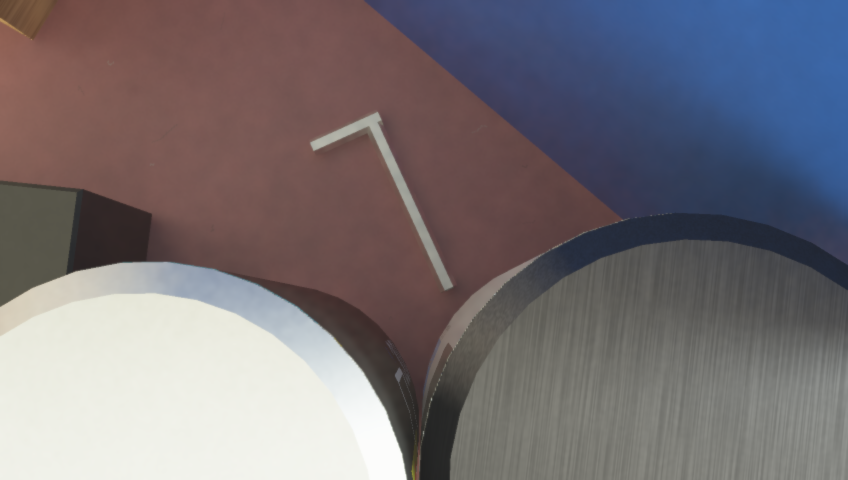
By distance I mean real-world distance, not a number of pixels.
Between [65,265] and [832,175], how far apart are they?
139 mm

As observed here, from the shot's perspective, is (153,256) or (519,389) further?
(153,256)

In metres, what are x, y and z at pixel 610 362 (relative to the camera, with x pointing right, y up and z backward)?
(0.025, -0.016, -0.130)

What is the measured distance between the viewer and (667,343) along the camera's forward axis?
0.427 ft

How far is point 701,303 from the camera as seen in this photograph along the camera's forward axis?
0.13 m

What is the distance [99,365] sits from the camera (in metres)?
0.12

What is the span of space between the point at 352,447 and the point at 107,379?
0.100 ft

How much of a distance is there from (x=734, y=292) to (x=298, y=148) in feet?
0.45

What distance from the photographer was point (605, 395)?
0.13 m

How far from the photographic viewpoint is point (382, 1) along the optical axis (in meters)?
0.23

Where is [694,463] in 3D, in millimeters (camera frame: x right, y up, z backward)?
(36, -29, -129)

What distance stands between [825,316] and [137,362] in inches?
3.49

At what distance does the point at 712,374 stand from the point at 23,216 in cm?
13.4

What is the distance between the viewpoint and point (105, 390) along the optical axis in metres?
0.12

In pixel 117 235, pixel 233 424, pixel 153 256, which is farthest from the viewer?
pixel 153 256

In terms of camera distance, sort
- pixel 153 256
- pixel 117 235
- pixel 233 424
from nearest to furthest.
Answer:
pixel 233 424
pixel 117 235
pixel 153 256

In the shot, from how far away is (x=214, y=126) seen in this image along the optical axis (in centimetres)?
24.4

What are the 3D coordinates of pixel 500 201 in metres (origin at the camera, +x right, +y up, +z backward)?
(0.019, 0.009, -0.242)

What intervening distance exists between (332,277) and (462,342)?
11.1 cm

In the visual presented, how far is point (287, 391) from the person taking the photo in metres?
0.12

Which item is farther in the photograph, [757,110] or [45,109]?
[45,109]

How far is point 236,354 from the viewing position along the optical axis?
0.388ft
